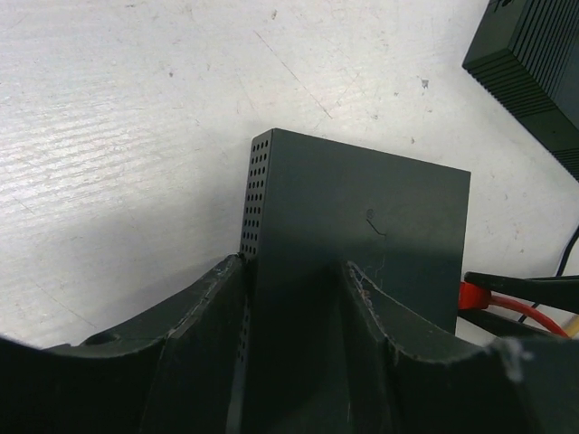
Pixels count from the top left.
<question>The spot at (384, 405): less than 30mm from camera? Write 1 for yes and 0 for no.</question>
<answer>0</answer>
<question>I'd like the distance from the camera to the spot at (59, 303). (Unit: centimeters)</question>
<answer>It's 13.7cm away.</answer>
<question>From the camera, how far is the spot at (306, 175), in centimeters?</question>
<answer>The depth is 14.5cm.</answer>
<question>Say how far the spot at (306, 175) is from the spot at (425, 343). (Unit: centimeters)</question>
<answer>Approximately 8.7cm.</answer>
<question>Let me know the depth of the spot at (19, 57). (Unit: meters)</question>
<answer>0.131m from the camera.</answer>
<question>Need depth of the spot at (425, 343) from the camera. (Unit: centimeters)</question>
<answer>7.0cm or so.</answer>
